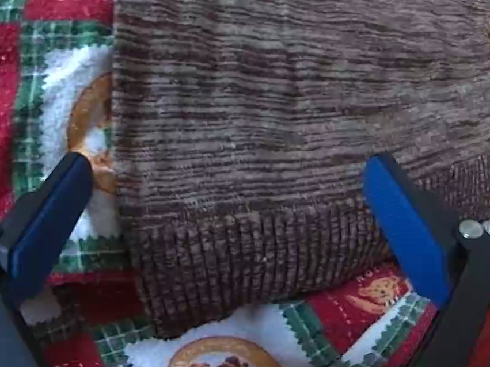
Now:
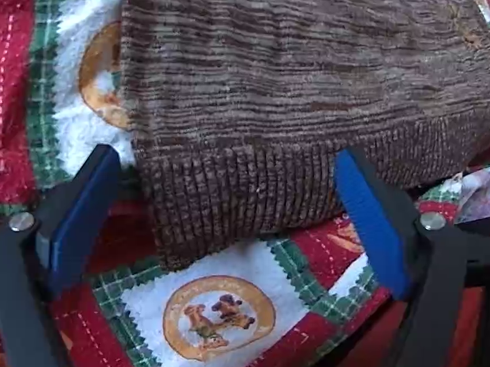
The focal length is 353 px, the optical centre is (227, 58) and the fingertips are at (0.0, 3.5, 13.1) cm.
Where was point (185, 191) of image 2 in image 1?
[178, 263]
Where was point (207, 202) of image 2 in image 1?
[204, 274]
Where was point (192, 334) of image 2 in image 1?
out of view
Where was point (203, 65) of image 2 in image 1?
[205, 119]
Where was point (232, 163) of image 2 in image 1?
[234, 232]
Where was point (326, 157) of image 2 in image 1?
[346, 218]
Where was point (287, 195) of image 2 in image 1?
[299, 261]
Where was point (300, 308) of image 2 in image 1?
out of view
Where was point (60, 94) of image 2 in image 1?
[47, 154]
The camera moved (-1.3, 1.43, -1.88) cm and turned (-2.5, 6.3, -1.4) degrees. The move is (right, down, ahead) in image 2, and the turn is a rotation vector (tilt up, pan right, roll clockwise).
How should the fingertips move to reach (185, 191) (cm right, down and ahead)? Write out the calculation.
Match in image 1: (178, 263)
Lens distortion: too large to triangulate
Depth ≈ 11.9 cm
Right of the camera ≈ -1.5 cm
Down from the camera ≈ 4.7 cm
From the fingertips = (right, down, depth) − fingertips = (-1.5, 4.7, 11.9) − (0.0, 3.5, 13.1) = (-1.5, 1.2, -1.2) cm
Would closing now pinch that exact spot? yes
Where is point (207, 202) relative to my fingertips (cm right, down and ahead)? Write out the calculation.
Match in image 1: (204, 274)
Lens distortion: too large to triangulate
Depth ≈ 12.1 cm
Right of the camera ≈ -0.7 cm
Down from the camera ≈ 5.3 cm
From the fingertips = (right, down, depth) − fingertips = (-0.7, 5.3, 12.1) − (0.0, 3.5, 13.1) = (-0.7, 1.8, -1.0) cm
Would closing now pinch that exact spot? maybe
